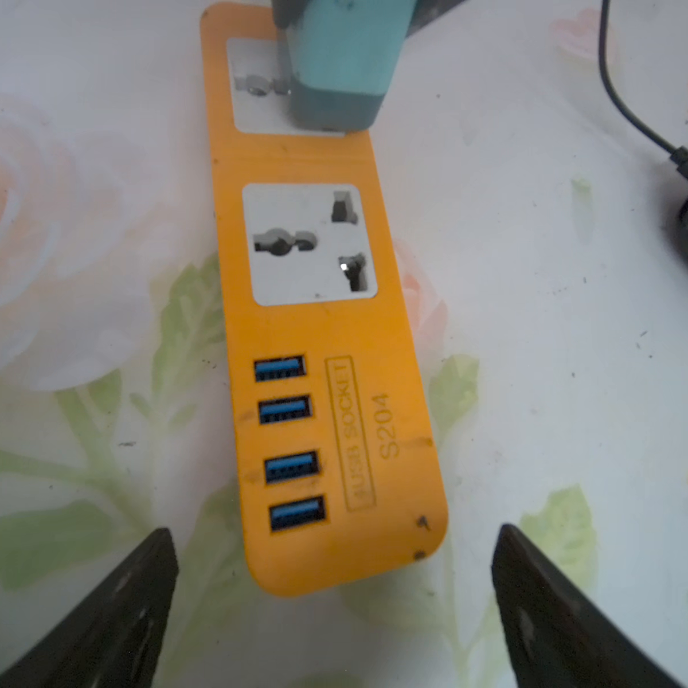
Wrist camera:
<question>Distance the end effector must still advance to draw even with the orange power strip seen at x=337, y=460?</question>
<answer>8mm</answer>
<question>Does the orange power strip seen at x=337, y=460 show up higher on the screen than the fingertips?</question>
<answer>yep</answer>
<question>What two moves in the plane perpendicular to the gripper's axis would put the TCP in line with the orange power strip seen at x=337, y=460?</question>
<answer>left 1mm; up 20mm</answer>
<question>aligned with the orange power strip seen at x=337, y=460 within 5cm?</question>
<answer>yep</answer>
